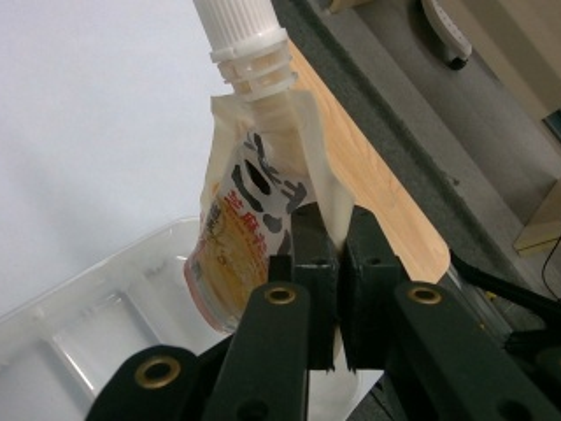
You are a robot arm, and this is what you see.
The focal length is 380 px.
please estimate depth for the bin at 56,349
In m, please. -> 0.235 m
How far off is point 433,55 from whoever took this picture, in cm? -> 162.6 cm
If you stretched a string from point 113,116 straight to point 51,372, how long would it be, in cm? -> 18.5 cm
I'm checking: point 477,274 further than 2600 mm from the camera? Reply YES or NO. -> NO
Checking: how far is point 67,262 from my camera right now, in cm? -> 25.4 cm
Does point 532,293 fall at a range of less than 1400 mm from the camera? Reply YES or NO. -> YES
